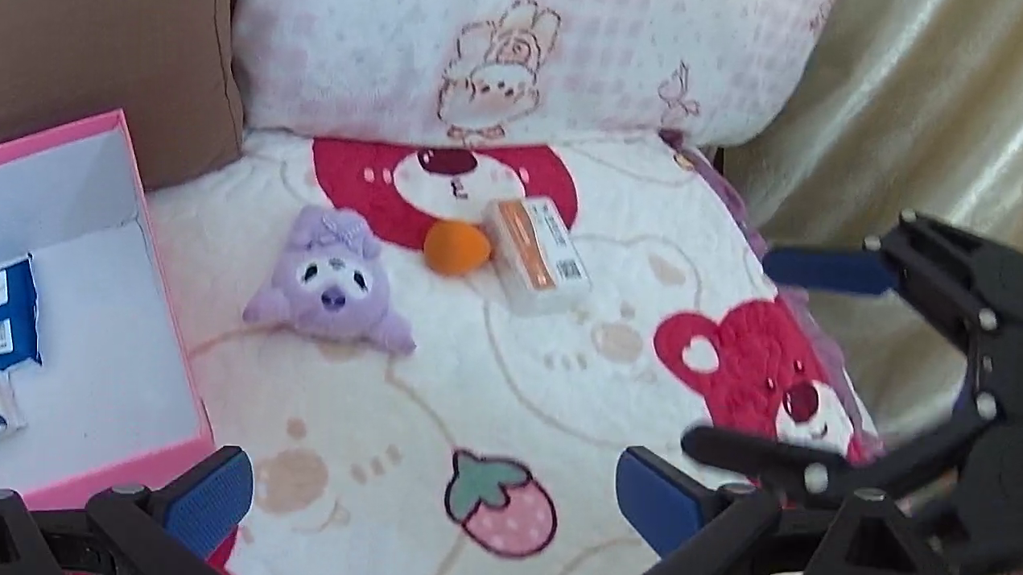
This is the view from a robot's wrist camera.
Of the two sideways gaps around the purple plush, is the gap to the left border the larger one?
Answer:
no
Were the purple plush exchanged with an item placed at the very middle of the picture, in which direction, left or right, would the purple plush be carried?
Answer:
right
